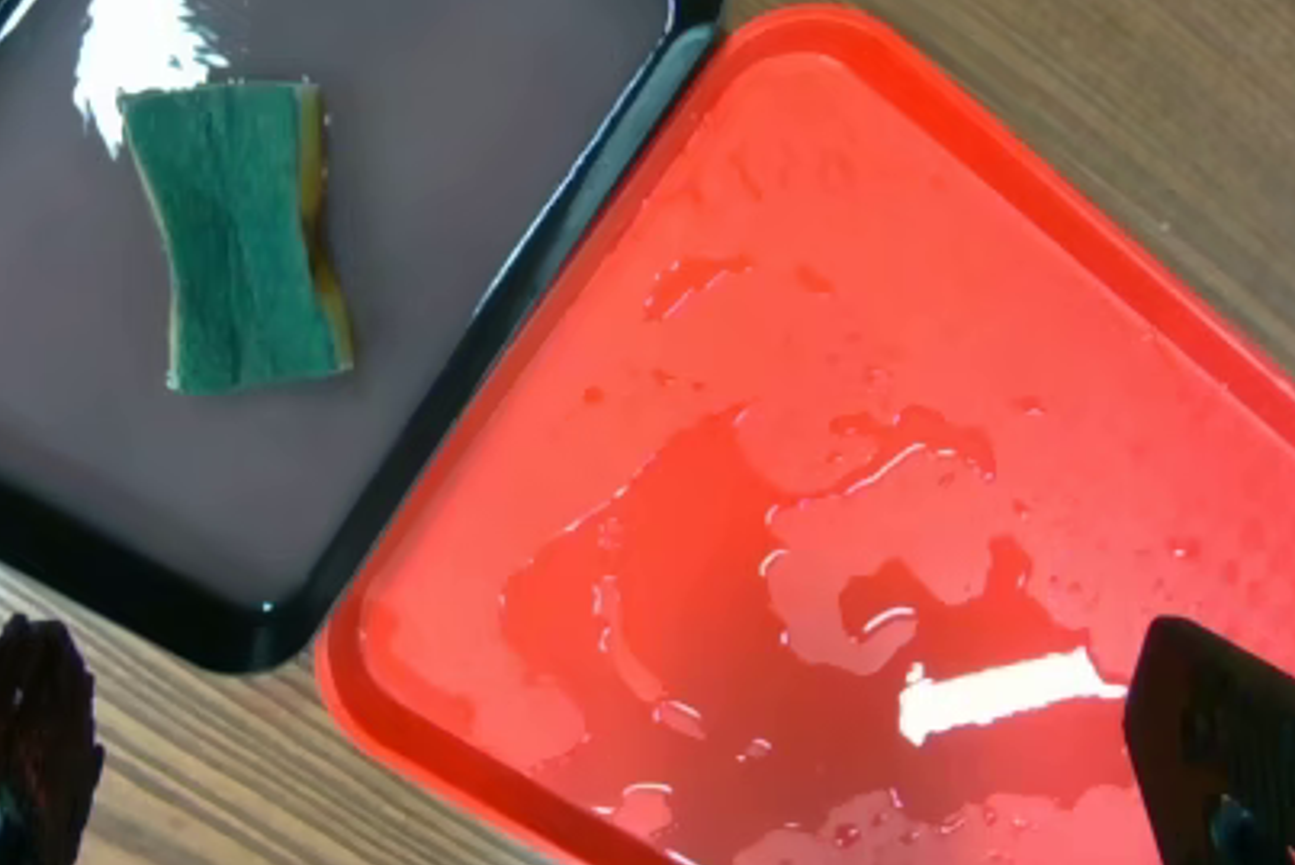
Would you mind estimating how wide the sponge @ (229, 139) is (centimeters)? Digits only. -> 4.4
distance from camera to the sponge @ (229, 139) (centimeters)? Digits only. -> 30.4
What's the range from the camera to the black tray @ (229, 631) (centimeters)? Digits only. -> 33.5
